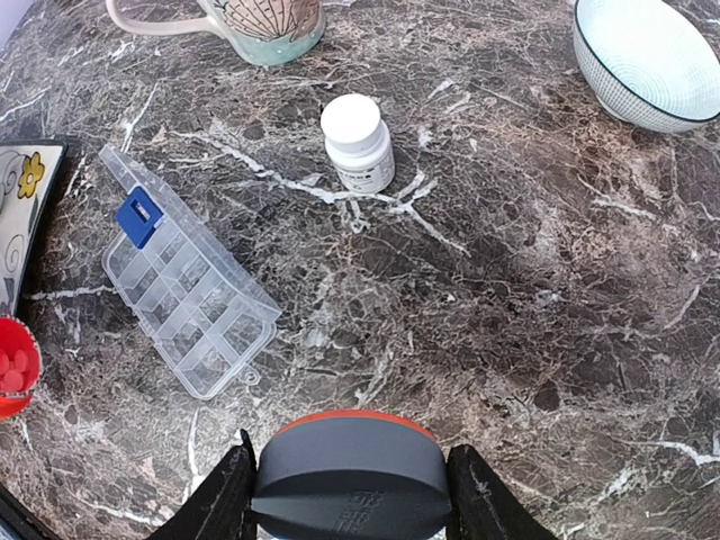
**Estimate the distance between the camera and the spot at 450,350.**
0.200 meters.

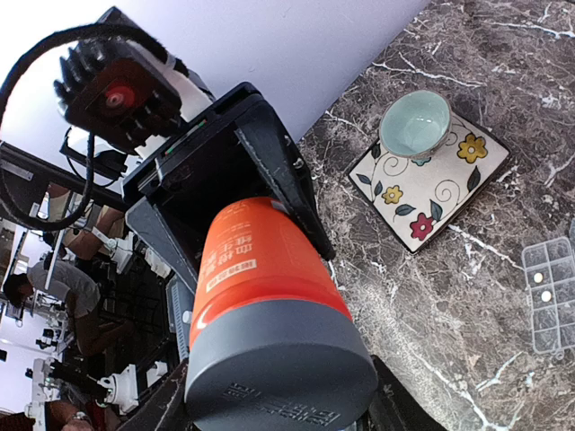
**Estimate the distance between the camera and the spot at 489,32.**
0.414 meters.

